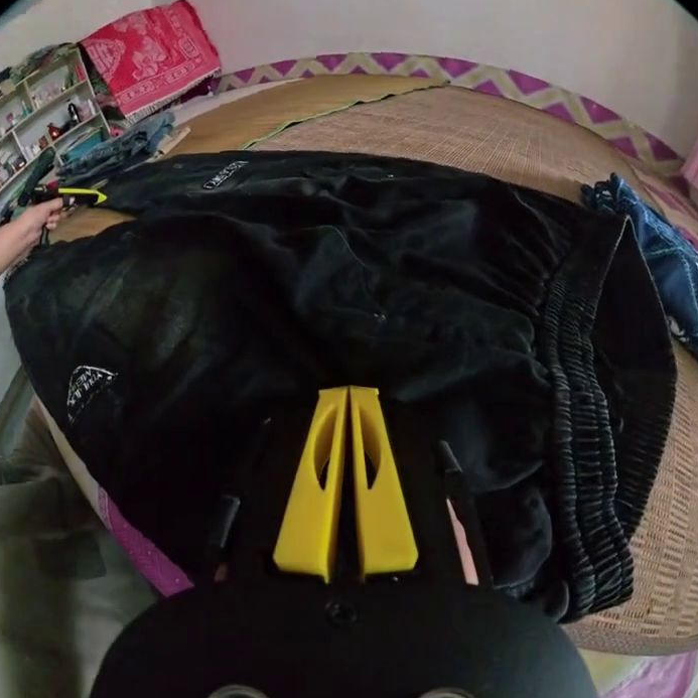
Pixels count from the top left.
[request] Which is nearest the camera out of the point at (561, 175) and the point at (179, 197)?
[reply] point at (179, 197)
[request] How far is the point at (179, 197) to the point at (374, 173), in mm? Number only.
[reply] 441
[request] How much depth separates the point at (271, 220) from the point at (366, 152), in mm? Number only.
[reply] 213
